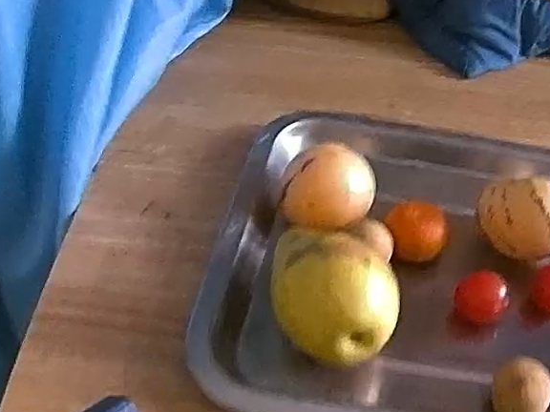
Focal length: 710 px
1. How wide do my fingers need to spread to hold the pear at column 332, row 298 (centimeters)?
5.4 cm
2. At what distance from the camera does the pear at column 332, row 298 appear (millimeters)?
280 mm
